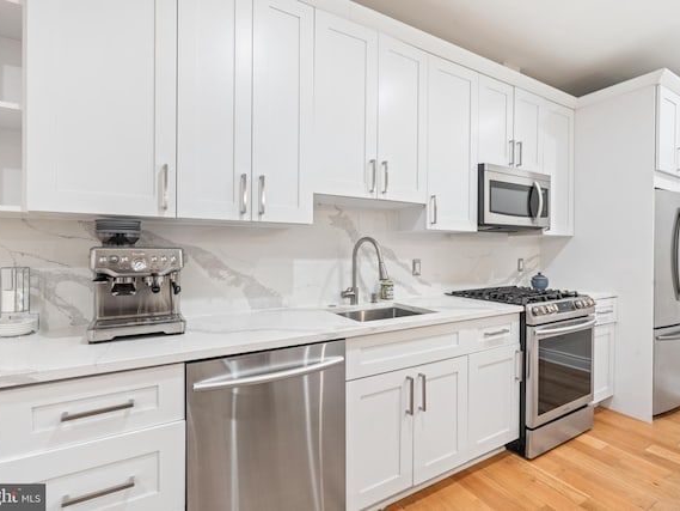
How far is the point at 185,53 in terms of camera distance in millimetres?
1457

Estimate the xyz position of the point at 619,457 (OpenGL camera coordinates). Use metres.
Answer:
(1.70, -1.22, -2.15)

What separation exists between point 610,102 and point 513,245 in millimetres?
1314

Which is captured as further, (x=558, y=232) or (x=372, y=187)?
(x=558, y=232)

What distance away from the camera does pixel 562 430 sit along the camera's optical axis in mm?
2288

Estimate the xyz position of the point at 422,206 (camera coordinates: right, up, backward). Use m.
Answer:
(0.51, 0.30, -2.21)

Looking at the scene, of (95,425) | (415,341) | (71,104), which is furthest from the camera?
(415,341)

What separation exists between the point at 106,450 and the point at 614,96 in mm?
3762

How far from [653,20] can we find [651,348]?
223 cm

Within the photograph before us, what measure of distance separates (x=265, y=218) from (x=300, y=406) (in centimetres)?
81

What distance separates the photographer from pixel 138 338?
53.4 inches

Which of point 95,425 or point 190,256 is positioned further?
point 190,256

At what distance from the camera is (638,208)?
2618 millimetres

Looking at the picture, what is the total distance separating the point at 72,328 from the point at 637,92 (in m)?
3.84

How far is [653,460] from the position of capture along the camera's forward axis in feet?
6.97

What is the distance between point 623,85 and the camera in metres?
2.70

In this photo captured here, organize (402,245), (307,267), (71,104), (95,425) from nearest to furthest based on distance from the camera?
(95,425) → (71,104) → (307,267) → (402,245)

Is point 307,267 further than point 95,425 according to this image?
Yes

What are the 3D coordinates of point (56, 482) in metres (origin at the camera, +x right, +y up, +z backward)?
(-0.80, -0.64, -1.03)

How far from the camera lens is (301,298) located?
210cm

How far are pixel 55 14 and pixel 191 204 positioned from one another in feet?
2.49

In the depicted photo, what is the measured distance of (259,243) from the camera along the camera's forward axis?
198cm

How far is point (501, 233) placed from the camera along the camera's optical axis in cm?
295
